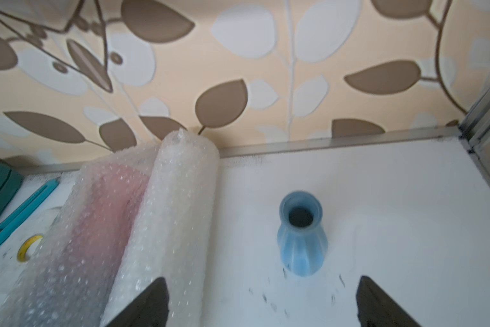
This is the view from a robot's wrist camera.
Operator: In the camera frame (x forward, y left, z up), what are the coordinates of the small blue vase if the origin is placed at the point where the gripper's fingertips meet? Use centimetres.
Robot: (10.6, -4.2, -1.0)
